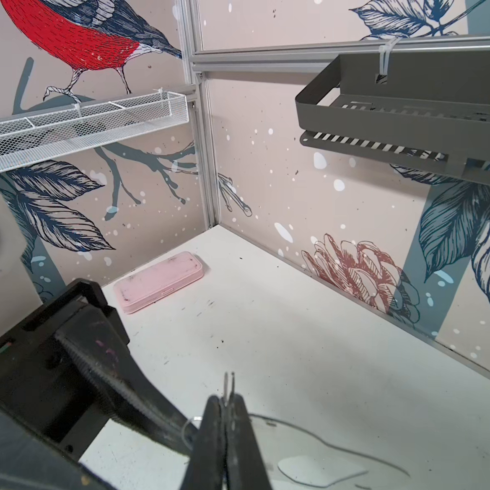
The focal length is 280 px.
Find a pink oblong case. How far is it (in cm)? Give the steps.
Pixel: (160, 281)
Opposite edges: (117, 300), (199, 259)
Size in pixels = √((199 − 117)² + (300 − 259)²) = 92 px
Actual size ≈ 20.7 cm
Distance = focal length × actual size / size in pixels = 280 × 20.7 / 92 = 63.0 cm
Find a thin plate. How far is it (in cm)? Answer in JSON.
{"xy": [282, 439], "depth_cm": 40.5}
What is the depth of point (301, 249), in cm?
70.9
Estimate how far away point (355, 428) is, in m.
0.409
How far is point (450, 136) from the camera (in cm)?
26.8
